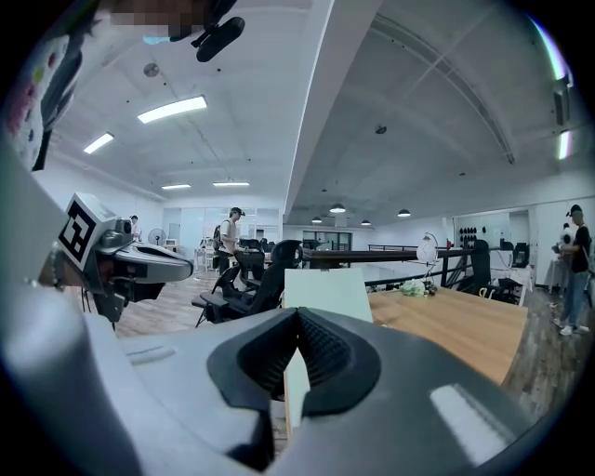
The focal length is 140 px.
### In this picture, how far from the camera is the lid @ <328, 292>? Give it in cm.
50.4 cm

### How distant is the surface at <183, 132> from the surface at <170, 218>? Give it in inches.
151.4 in

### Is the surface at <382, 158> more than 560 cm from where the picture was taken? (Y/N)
N

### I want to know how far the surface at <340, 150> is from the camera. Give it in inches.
127.3 in

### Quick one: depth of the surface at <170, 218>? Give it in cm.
464.3 cm

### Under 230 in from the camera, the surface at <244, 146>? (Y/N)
Y

